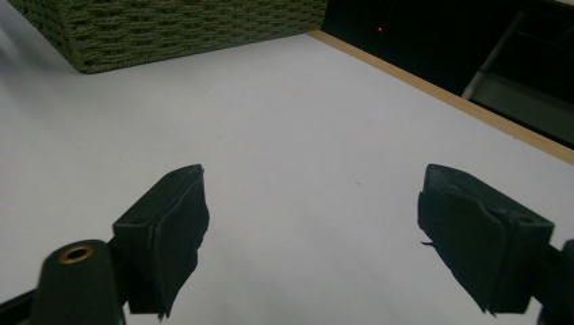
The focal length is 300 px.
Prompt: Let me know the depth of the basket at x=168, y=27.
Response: Approximately 315 mm

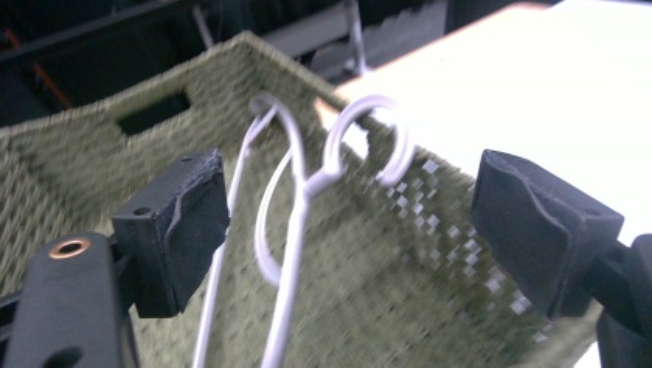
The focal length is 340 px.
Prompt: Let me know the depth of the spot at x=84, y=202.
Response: Approximately 369 mm

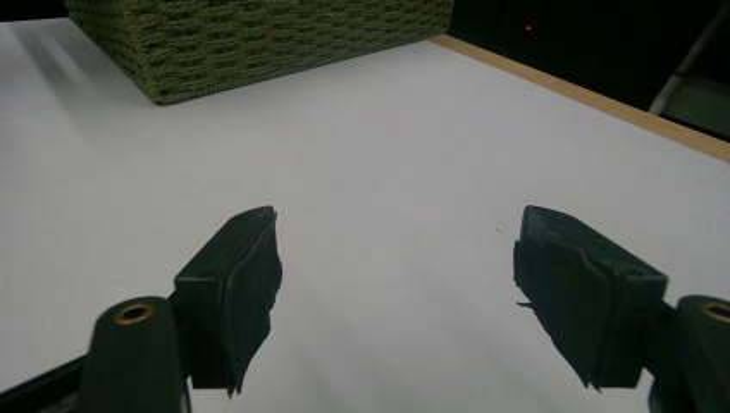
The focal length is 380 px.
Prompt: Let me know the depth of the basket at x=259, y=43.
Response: Approximately 330 mm

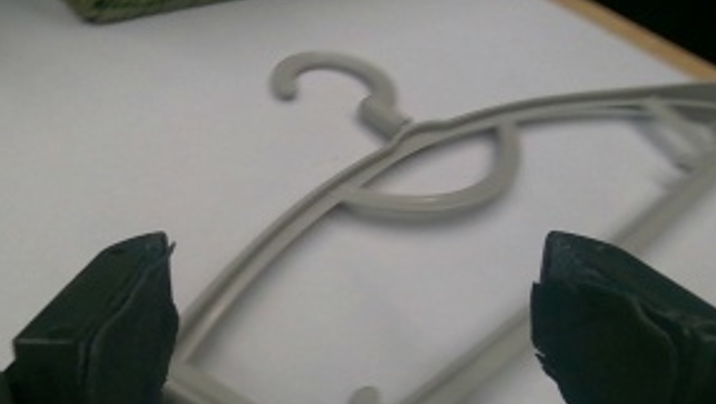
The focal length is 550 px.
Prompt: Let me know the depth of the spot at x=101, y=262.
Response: Approximately 81 mm

